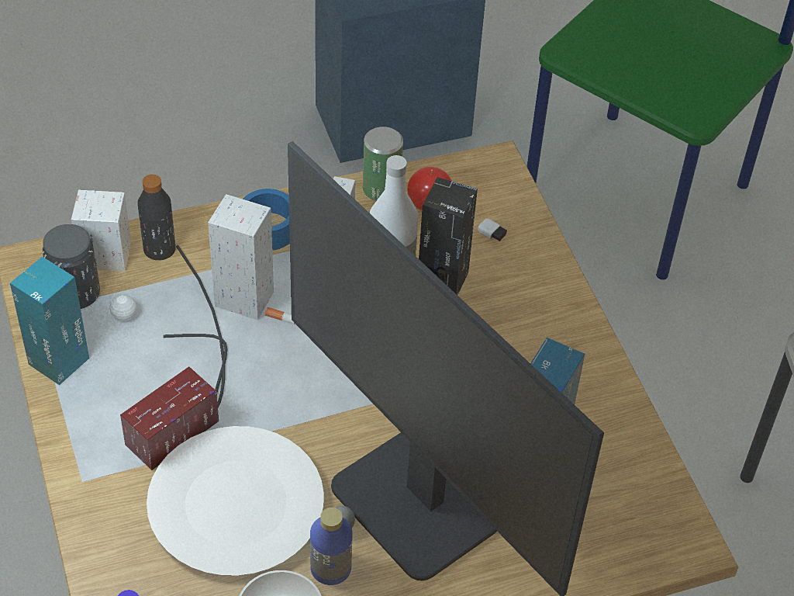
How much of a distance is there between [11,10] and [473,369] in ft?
8.68

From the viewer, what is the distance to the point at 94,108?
3979 millimetres

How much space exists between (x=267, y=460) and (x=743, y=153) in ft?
6.59

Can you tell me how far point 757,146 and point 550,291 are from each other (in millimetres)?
1352

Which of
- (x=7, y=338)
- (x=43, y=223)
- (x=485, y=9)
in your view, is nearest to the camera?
(x=7, y=338)

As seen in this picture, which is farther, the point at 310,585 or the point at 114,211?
the point at 114,211

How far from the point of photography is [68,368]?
2.45m

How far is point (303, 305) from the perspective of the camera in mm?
2301

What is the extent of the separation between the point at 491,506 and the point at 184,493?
487 mm

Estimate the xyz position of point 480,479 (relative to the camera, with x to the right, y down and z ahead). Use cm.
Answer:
(11.1, 24.1, 210.4)

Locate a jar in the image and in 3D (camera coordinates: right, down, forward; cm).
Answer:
[74, 259], at (-50.0, -6.0, 245.9)

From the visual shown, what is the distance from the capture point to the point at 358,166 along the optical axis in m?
3.88

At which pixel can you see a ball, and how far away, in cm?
(123,307), 250.7 cm

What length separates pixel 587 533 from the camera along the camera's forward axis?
7.589 ft

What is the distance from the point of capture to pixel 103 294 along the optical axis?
2.57 metres

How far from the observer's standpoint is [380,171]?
8.756 ft

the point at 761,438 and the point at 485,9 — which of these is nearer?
the point at 761,438

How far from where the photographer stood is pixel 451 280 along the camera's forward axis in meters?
2.56

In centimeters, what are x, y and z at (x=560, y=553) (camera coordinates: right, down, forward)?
(20.8, 32.6, 202.0)
